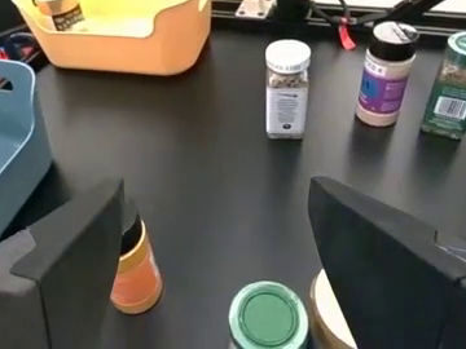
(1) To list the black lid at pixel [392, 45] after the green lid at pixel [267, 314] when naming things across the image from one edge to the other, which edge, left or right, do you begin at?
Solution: Left
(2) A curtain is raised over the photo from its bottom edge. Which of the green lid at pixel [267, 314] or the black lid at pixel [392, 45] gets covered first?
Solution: The green lid
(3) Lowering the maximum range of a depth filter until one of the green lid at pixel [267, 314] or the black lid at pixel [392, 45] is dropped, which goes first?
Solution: The black lid
